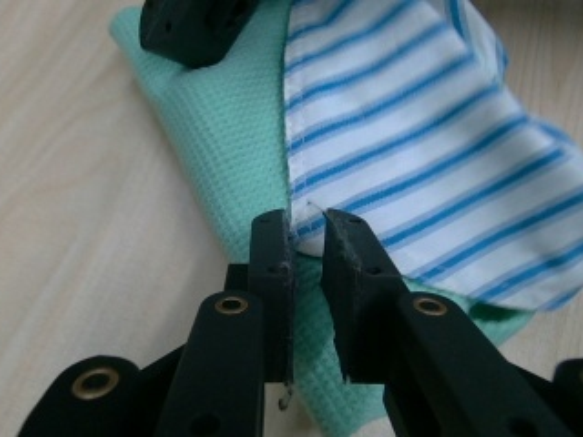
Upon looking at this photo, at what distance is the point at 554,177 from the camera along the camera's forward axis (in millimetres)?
126

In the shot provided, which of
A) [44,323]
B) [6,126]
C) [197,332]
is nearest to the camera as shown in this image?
[197,332]

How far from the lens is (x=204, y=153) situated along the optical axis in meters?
0.120

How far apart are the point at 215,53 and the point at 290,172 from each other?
0.047 m

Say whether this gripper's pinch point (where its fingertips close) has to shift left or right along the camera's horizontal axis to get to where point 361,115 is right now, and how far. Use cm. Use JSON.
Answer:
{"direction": "right", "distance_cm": 2.2}

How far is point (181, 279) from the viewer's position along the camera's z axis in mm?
137

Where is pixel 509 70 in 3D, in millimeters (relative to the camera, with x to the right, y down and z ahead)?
(100, -69, 187)

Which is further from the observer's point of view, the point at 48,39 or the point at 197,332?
the point at 48,39

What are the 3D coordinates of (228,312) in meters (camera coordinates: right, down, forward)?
(-0.011, 0.016, 0.068)

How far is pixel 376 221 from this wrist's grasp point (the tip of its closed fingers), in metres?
0.027

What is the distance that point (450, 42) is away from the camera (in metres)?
0.141

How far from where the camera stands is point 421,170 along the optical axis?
0.465ft

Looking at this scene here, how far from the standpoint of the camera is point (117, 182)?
0.148 metres

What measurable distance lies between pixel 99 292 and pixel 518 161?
5.79 inches

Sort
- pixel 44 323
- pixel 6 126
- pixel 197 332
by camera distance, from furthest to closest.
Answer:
pixel 6 126 → pixel 44 323 → pixel 197 332

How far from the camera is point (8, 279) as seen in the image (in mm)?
131

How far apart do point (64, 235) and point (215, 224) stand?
6.3cm

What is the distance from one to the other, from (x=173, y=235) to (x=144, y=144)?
0.135 feet

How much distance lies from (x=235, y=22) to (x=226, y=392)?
0.106 meters

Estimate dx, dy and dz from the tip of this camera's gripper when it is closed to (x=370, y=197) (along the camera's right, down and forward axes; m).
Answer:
(0.022, -0.014, 0.017)

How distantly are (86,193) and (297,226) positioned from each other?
0.284 ft

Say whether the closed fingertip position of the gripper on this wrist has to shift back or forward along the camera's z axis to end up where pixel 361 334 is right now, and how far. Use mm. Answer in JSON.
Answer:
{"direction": "back", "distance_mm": 39}

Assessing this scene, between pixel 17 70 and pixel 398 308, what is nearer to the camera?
pixel 398 308

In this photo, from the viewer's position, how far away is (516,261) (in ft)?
0.425

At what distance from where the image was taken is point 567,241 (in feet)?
0.419

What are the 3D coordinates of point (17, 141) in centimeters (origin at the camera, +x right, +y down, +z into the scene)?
(-10.9, -3.1, 15.1)

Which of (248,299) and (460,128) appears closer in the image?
(248,299)
